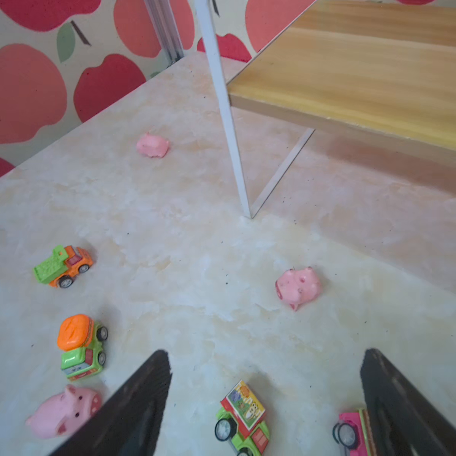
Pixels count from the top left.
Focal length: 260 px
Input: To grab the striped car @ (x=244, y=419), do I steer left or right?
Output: Left.
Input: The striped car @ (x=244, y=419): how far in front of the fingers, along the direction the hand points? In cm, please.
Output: About 4.7 cm.
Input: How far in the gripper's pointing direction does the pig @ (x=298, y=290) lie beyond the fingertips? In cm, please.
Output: About 12.6 cm.
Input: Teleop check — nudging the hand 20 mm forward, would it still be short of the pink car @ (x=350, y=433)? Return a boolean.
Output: True
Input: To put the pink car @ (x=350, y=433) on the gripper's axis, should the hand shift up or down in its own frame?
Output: Down.
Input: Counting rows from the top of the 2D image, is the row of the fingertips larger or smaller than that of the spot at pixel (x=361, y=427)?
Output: Smaller.
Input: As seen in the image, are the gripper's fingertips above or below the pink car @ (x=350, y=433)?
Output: Above.
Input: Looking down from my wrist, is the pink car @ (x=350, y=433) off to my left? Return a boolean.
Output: False
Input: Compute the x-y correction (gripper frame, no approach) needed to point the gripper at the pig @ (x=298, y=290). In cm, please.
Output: 3.4 cm right, 8.1 cm down.
